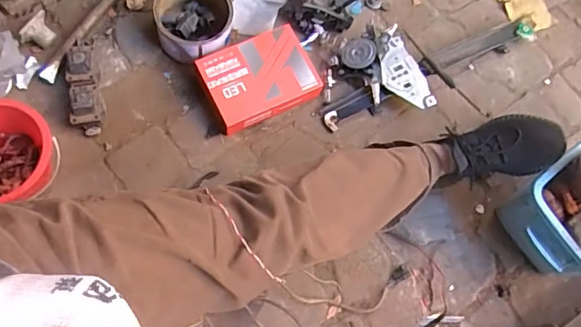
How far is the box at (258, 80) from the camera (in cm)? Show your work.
Opposite edges: (209, 99), (309, 55)
True size ≈ 21.6 cm
Size in the image = √((309 − 209)² + (99 − 55)²) = 109 px
Focal length ≈ 500 px
Depth = focal length × true size / size in the image = 500 × 21.6 / 109 = 99.1 cm
